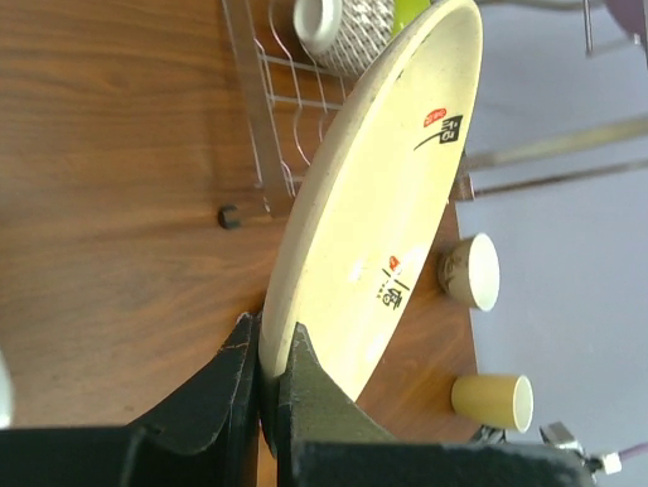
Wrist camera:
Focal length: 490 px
deeper object, point (603,404) vs point (144,377): point (603,404)
which farther point (339,58) or point (308,274): point (339,58)
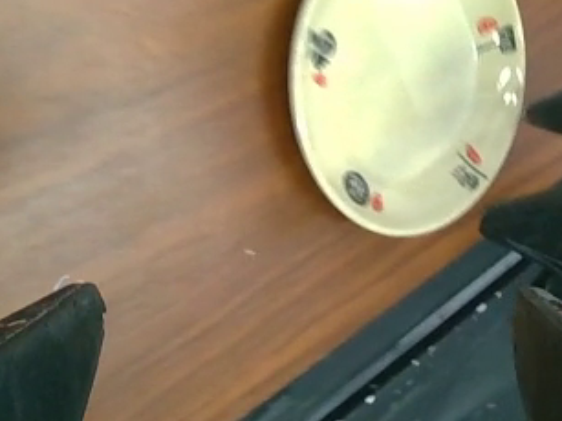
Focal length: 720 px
which farther point (348,259) or point (229,41): point (348,259)
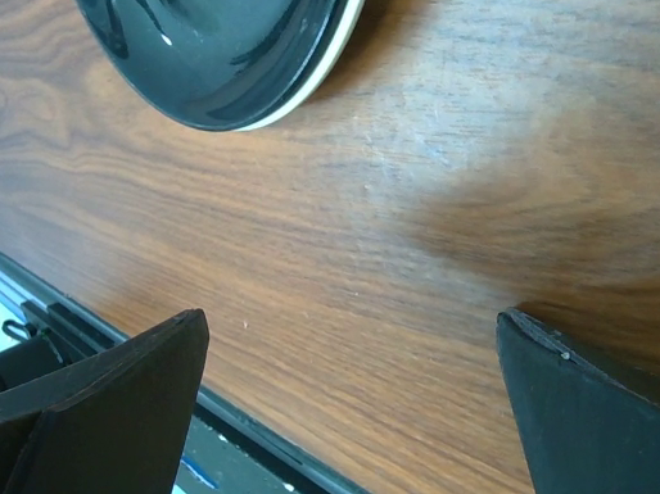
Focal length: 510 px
which farther point (98,139) or point (231,32): point (98,139)
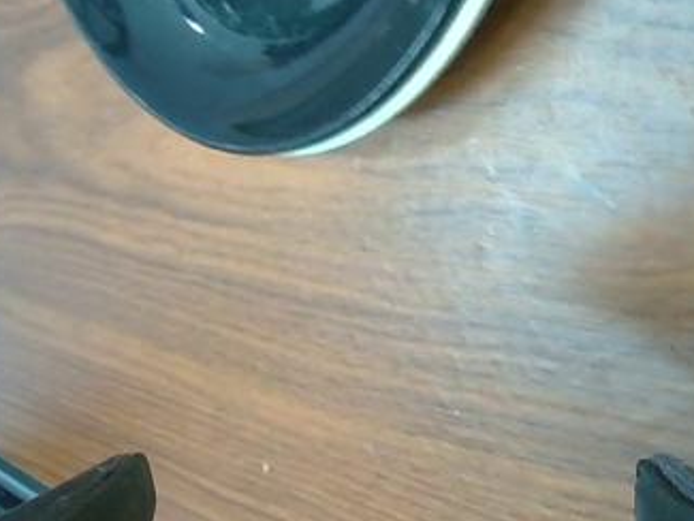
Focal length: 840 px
which farther point (539,368) or point (259,218): point (259,218)
